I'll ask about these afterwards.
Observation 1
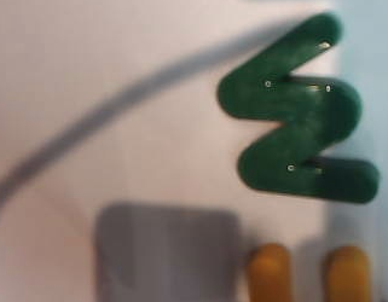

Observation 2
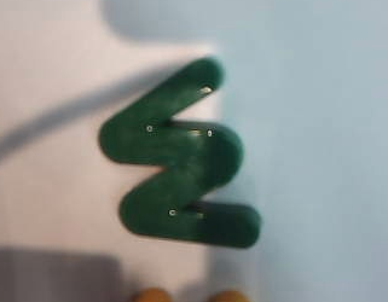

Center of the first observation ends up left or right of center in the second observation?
Left

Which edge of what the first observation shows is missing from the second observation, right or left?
Left

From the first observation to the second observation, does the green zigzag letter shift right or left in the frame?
Left

